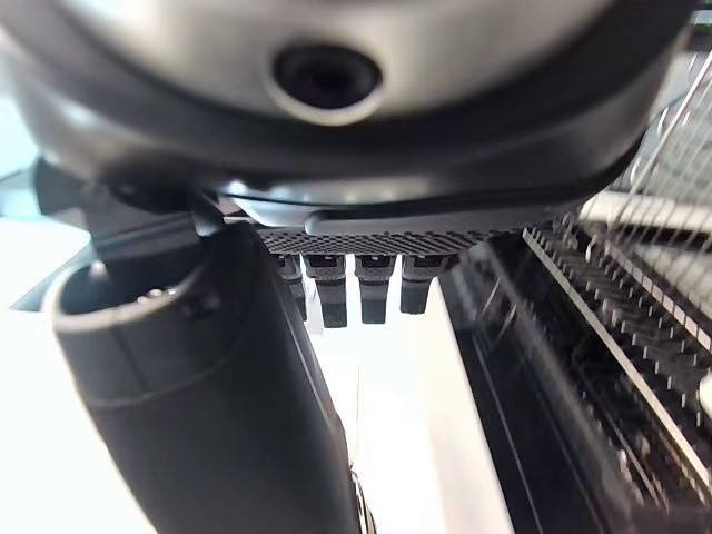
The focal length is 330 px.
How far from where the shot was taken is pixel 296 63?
0.042 meters

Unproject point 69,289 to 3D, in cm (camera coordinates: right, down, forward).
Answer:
(-4.8, 0.2, 5.6)

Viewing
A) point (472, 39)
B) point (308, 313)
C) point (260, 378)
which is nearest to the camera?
point (472, 39)

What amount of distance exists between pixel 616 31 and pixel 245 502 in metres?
0.090

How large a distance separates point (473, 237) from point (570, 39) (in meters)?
0.045

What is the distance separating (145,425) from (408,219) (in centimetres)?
5.8

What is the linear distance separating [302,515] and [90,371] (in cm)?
4.9

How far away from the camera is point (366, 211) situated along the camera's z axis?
6.2 cm

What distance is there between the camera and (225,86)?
0.142 ft

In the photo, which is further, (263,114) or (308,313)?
(308,313)

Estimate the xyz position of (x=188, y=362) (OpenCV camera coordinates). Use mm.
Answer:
(-27, 13, 54)

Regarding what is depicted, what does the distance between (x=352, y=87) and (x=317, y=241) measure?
4.2cm

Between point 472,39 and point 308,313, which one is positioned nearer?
point 472,39

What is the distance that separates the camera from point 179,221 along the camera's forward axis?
0.177 ft

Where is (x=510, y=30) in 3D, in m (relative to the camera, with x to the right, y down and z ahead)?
(0.018, -0.029, 0.039)

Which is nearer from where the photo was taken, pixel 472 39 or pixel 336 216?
pixel 472 39

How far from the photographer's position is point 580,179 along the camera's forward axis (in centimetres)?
5.6

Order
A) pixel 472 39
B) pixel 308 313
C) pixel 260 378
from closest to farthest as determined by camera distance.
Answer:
pixel 472 39 → pixel 260 378 → pixel 308 313

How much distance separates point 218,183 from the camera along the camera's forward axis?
0.052m

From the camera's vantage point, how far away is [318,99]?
46 mm

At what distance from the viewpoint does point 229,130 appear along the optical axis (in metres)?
0.047

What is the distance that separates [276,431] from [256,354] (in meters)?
0.016

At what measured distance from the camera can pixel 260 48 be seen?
40 millimetres
